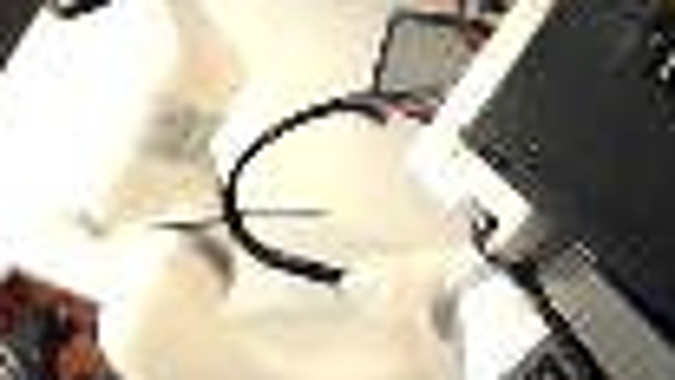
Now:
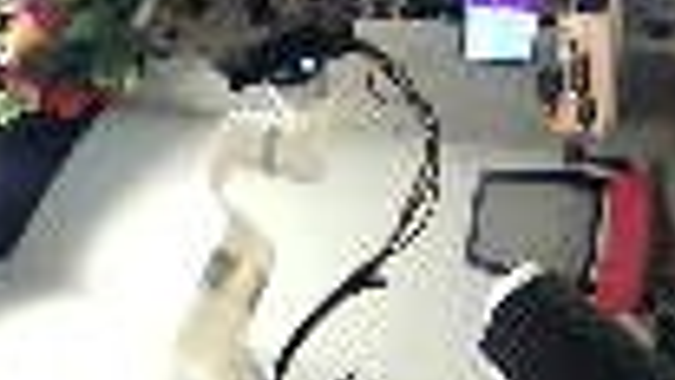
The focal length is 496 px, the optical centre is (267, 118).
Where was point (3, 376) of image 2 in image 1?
out of view
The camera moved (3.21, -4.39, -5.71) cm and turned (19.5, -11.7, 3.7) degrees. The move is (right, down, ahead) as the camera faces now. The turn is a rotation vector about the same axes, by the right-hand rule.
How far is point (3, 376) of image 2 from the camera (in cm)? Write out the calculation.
Same point in image 1: out of view, so can't triangulate
Depth by eye ≈ 199.2 cm
